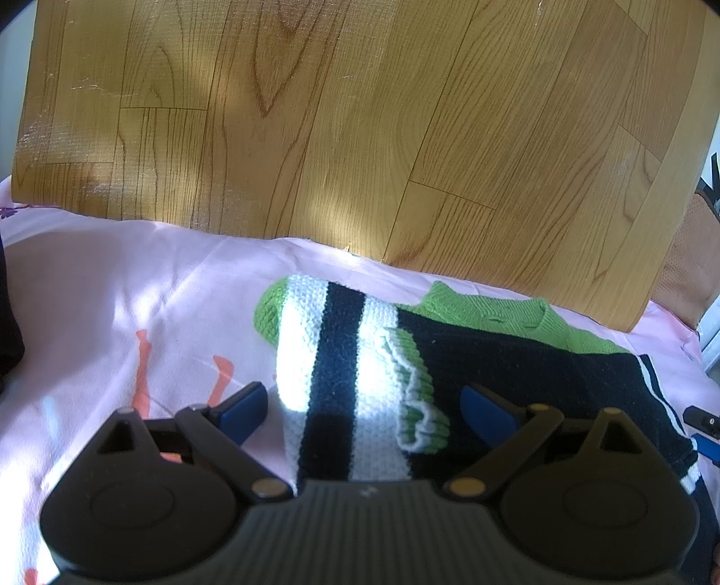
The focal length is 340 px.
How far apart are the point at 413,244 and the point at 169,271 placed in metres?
0.203

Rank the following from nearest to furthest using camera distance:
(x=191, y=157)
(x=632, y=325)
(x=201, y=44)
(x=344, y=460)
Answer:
(x=344, y=460) → (x=201, y=44) → (x=191, y=157) → (x=632, y=325)

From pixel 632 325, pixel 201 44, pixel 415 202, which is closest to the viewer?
pixel 201 44

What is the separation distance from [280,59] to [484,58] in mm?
155

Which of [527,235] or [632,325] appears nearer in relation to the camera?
[527,235]

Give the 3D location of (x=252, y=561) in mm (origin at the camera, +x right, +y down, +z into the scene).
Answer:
(-18, 40, 39)

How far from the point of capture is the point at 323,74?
0.200m

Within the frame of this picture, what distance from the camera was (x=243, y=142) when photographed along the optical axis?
224mm

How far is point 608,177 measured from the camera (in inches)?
10.02

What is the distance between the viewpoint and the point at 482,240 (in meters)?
0.297

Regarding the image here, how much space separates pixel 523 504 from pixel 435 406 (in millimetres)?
76

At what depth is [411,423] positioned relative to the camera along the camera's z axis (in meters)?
0.121

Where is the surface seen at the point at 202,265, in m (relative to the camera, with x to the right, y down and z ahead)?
(-0.115, -0.030, 0.213)

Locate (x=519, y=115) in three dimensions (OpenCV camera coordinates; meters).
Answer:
(0.127, -0.161, 0.224)

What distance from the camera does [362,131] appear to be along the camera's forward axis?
232 mm

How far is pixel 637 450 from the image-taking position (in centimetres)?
6.1

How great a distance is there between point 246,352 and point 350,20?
0.771 ft

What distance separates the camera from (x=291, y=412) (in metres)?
0.123

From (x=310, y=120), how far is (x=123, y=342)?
19.7cm

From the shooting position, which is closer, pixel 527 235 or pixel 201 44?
pixel 201 44

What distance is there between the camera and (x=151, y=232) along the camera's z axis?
222 millimetres

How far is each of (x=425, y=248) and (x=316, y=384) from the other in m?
0.204

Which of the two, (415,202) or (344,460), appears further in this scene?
(415,202)
